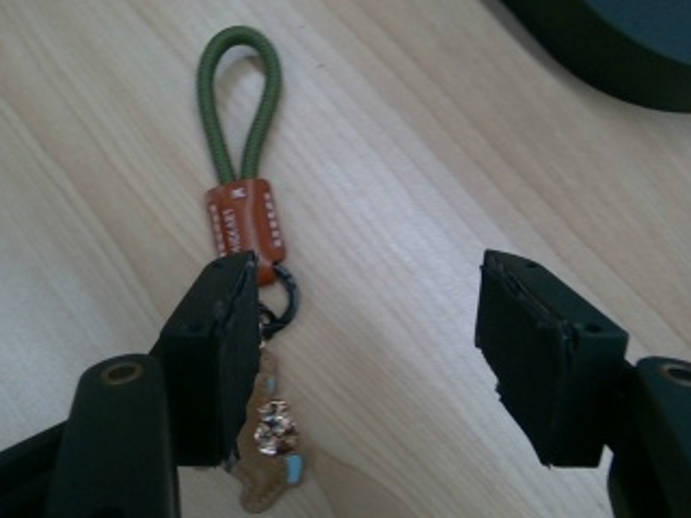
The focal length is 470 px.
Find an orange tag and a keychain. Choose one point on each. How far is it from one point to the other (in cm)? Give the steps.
Orange tag: at (240, 199), depth ≈ 17.5 cm
Keychain: at (268, 465), depth ≈ 16.8 cm
Difference in the image plane ≈ 9.7 cm
Depth difference = 17.5 - 16.8 = 0.7 cm
Total distance = √(difference in the image plane² + depth difference²) = √(9.7² + 0.7²) = 9.7 cm
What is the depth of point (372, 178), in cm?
18.9
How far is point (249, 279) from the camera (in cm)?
9.2
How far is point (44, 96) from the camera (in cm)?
19.5
